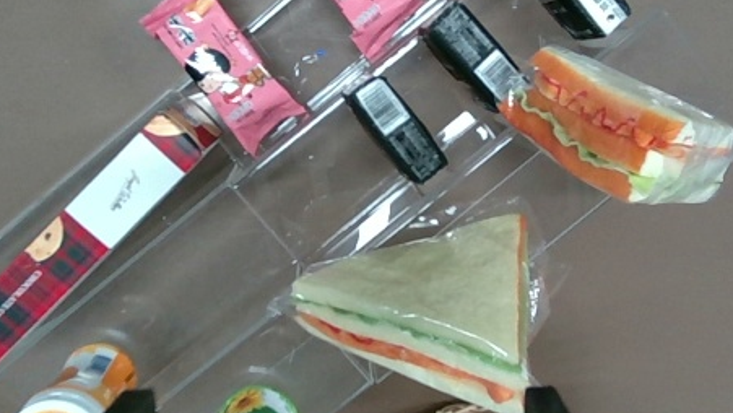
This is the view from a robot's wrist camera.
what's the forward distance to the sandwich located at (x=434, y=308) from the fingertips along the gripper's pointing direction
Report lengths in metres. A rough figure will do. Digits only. 0.17
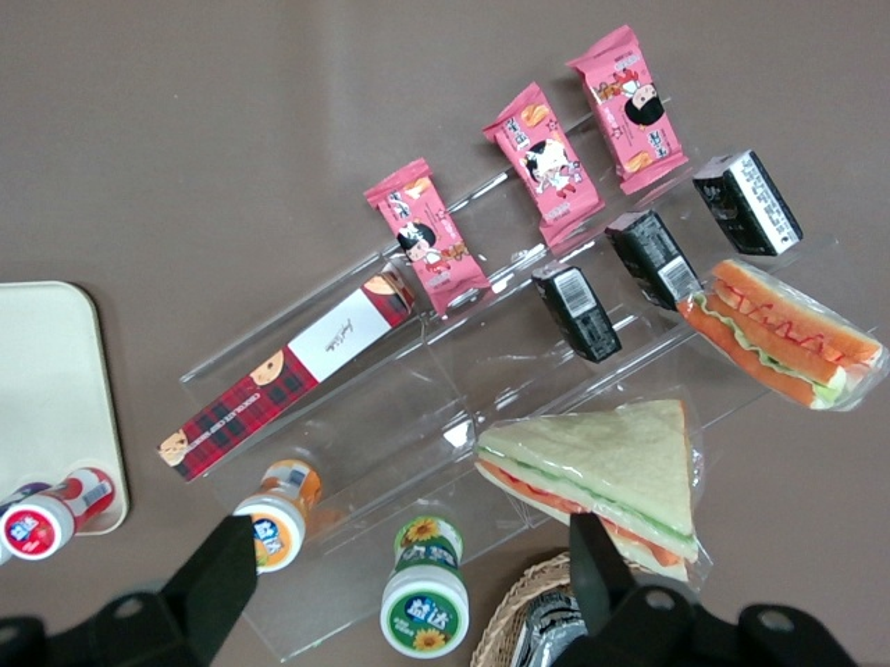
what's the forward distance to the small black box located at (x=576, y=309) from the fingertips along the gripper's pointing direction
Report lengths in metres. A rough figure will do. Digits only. 0.23
